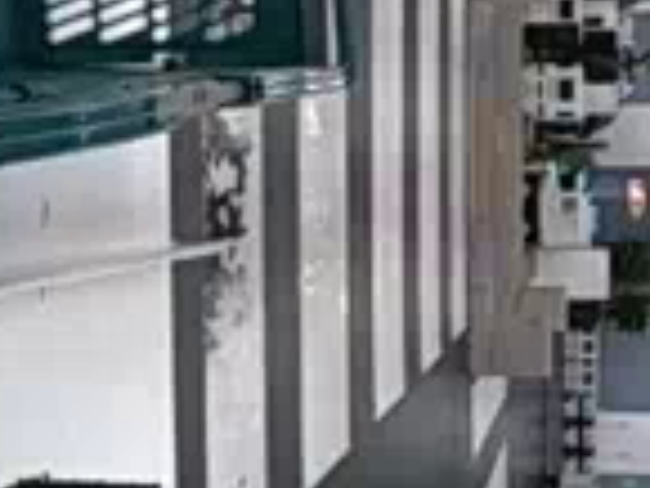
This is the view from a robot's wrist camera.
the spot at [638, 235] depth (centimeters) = 1221
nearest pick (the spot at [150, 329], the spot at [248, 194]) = spot at [150, 329]
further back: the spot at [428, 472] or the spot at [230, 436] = spot at [428, 472]
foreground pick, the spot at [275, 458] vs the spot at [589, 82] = spot at [275, 458]
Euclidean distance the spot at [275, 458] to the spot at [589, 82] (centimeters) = 724
